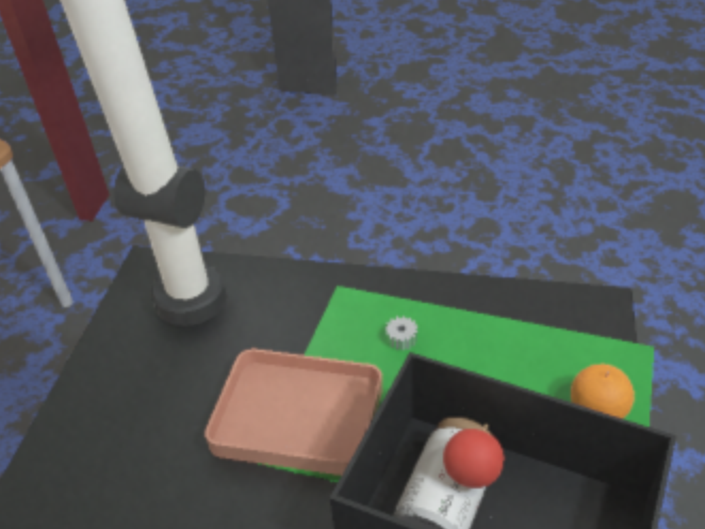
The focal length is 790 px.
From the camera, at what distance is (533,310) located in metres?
1.087

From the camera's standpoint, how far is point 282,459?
0.917 meters

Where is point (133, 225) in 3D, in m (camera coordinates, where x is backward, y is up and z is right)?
(-2.261, 0.108, -0.605)

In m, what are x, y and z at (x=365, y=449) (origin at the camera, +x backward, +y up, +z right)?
(-0.808, -0.190, 0.014)

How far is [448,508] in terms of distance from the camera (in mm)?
787

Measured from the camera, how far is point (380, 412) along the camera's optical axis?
32.59 inches

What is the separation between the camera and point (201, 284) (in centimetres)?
109.2

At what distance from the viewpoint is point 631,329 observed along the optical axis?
3.445 ft

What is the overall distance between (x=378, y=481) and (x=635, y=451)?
0.288 meters

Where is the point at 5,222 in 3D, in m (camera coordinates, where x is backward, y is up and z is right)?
(-2.296, 0.113, -0.959)

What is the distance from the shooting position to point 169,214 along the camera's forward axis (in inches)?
38.16

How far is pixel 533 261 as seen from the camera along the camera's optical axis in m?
2.067

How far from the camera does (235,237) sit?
2.199 m

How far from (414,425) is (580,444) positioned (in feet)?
0.671
